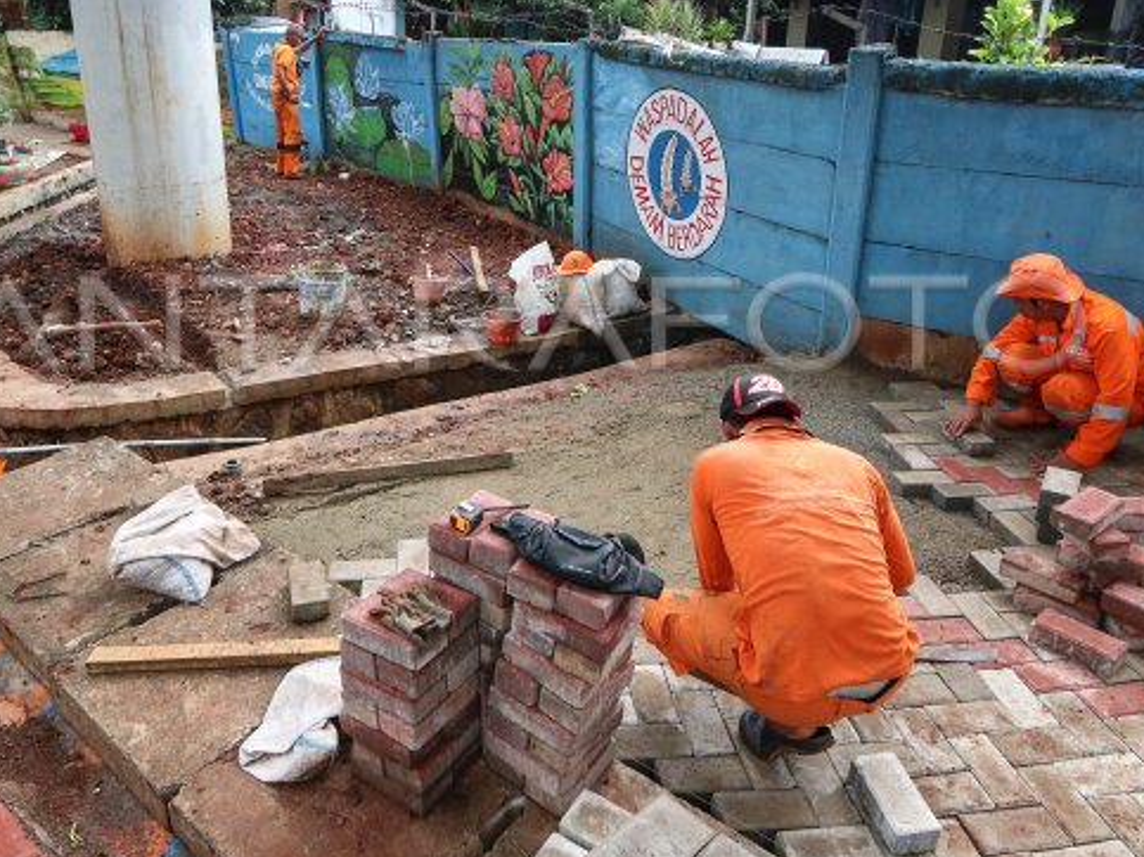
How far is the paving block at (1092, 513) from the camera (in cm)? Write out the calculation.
Edges: (1062, 533), (1116, 495)
Physical size ≈ 23.6 cm
Apparent size = √((1116 - 1062)² + (533 - 495)²) = 66 px
Focal length ≈ 870 px
Distance = focal length · physical size / apparent size = 870 · 23.6 / 66 = 311.1 cm
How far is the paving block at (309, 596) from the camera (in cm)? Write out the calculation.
Edges: (309, 560), (309, 624)
Physical size ≈ 21.2 cm
Apparent size = 624 - 560 = 64 px
Distance = focal length · physical size / apparent size = 870 · 21.2 / 64 = 288.2 cm
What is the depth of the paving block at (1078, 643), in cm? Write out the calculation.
Edges: (1031, 621), (1124, 665)
Physical size ≈ 34.7 cm
Apparent size = √((1124 - 1031)² + (665 - 621)²) = 103 px
Distance = focal length · physical size / apparent size = 870 · 34.7 / 103 = 293.1 cm
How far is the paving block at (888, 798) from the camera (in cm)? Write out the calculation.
Edges: (860, 754), (925, 856)
Physical size ≈ 32.0 cm
Apparent size = √((925 - 860)² + (856 - 754)²) = 121 px
Distance = focal length · physical size / apparent size = 870 · 32.0 / 121 = 230.1 cm
